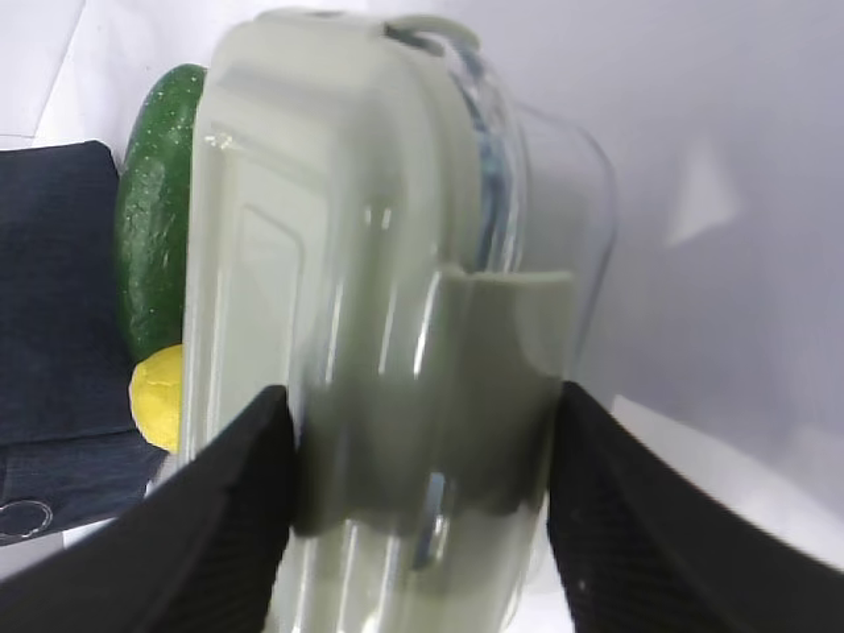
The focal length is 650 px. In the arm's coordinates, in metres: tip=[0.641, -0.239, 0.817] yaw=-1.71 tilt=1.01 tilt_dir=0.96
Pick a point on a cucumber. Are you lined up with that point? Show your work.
Cucumber: pixel (153, 191)
Going straight down, the gripper lands at: (418, 427)
Error right in the image ≈ -0.196 m
Error up in the image ≈ 0.063 m
Image right, in the arm's axes = (cos(yaw), sin(yaw)) = (cos(-1.71), sin(-1.71)) = (-0.139, -0.990)
Image up, in the arm's axes = (-sin(yaw), cos(yaw)) = (0.990, -0.139)
Move = error right · image right + error up · image up = -0.196 · (-0.139, -0.990) + 0.063 · (0.990, -0.139) = (0.090, 0.185) m
New position = tip + move = (0.641, -0.239) + (0.090, 0.185) = (0.731, -0.054) m
Length of the move = √(0.090² + 0.185²) = 0.206 m
Lined up (within 0.02 m)? 0.206 ≥ 0.02, so no
